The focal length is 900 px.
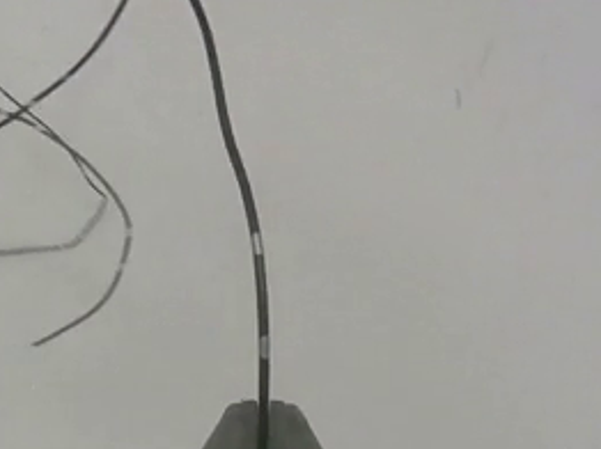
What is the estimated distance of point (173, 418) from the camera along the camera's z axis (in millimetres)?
470

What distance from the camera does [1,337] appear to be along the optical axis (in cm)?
47.6

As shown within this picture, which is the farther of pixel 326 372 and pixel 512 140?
pixel 512 140

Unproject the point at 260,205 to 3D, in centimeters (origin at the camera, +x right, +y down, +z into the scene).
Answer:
(-2.2, -1.2, 53.6)

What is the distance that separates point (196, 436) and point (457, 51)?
1.015 ft

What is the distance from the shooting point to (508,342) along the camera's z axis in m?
0.519

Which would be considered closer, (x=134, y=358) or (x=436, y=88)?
(x=134, y=358)

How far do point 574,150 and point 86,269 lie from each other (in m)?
0.315

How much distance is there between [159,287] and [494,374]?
19.6 centimetres

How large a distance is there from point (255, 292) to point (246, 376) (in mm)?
51

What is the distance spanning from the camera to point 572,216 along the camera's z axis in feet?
1.851

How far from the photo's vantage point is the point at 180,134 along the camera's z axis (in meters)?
0.550

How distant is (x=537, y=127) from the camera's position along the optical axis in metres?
0.591

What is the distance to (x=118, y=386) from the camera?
1.554 ft

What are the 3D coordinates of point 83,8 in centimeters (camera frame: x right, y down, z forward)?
(-13.6, -13.7, 58.1)

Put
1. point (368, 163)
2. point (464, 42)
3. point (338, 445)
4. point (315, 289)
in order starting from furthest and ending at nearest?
point (464, 42) > point (368, 163) > point (315, 289) > point (338, 445)

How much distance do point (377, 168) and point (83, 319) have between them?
20.0 centimetres

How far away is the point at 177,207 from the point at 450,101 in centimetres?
19.1

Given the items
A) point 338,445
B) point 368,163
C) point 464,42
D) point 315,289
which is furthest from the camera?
point 464,42

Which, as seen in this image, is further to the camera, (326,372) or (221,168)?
(221,168)

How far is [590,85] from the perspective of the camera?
61.2 cm

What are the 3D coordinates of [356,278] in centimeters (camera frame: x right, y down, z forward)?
(3.4, 3.1, 52.3)

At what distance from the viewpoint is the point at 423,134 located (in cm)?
57.6
